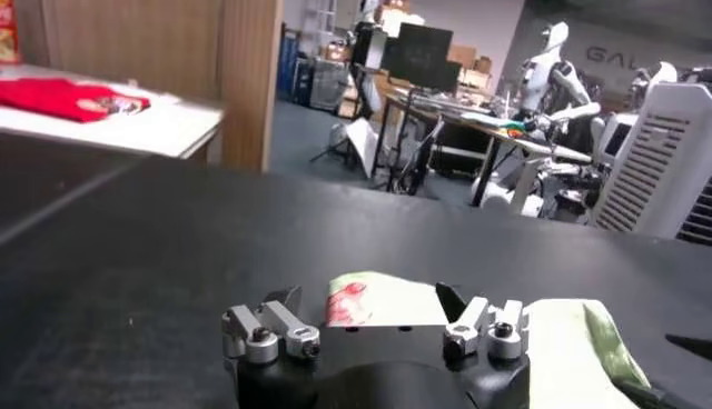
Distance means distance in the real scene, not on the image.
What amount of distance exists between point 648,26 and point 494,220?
782.2 centimetres

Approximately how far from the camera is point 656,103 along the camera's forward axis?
1.336 m

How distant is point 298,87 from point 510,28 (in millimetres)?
4275

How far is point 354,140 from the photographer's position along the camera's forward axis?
3.229m

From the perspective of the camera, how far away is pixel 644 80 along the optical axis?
1.668 m

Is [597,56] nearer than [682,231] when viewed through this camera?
No

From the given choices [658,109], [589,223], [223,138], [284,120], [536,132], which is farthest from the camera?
[284,120]

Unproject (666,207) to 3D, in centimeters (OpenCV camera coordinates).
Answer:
(102.5, 0.4, 119.6)

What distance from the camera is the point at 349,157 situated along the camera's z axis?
3.624m

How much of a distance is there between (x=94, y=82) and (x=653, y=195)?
1.743 m

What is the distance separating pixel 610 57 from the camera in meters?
6.460

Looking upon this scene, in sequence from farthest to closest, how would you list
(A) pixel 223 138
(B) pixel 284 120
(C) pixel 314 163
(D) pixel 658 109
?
(B) pixel 284 120 → (C) pixel 314 163 → (D) pixel 658 109 → (A) pixel 223 138

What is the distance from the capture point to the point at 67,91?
2.370 feet

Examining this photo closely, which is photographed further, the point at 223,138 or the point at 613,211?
the point at 613,211

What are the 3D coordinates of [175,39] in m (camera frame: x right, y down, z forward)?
(-0.606, -0.556, 1.212)

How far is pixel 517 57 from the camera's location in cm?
723.1

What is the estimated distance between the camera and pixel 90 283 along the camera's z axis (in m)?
0.288

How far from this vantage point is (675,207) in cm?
117.6

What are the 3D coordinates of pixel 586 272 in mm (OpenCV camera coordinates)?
(323, 94, 509)

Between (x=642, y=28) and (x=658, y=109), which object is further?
(x=642, y=28)

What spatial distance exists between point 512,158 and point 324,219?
3328mm

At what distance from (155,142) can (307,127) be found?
429.2 centimetres

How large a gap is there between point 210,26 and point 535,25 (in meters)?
7.426
